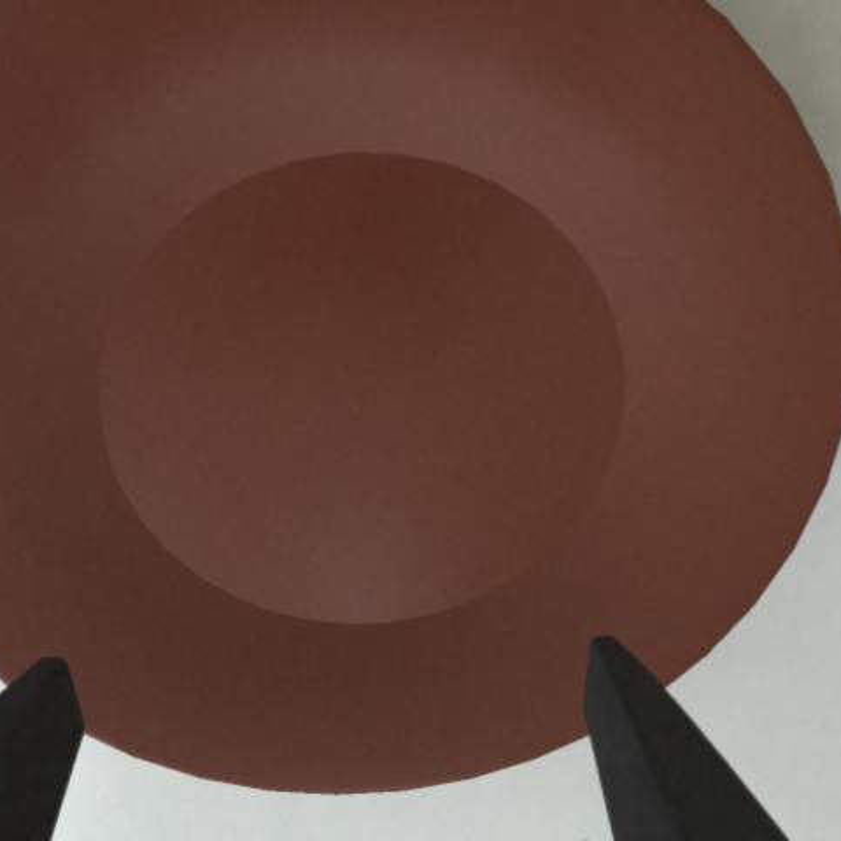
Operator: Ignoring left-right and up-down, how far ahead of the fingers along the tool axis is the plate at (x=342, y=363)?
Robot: Approximately 7.9 centimeters
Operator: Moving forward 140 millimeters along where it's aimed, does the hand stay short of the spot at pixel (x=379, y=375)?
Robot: No
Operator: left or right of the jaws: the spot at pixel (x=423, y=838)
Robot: Right
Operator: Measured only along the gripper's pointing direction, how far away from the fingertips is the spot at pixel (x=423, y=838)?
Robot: Approximately 8.3 centimeters
